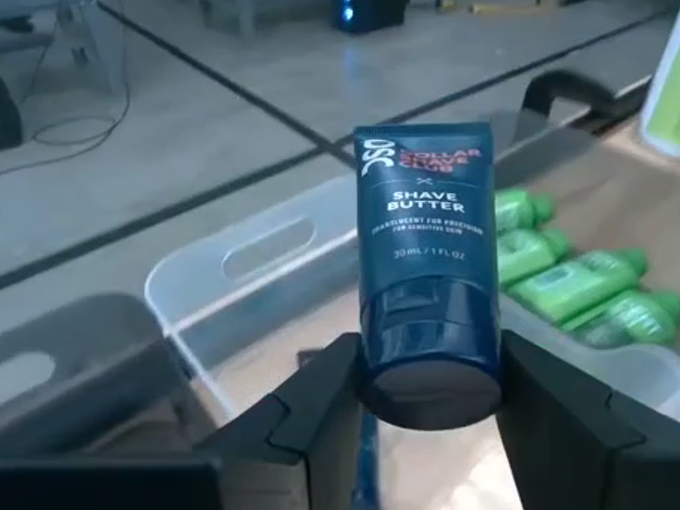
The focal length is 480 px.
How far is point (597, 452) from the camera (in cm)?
6.2
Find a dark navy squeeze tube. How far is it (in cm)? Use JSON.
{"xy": [430, 390], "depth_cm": 9.4}
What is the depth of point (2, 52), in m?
2.72
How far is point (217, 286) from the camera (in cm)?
24.6
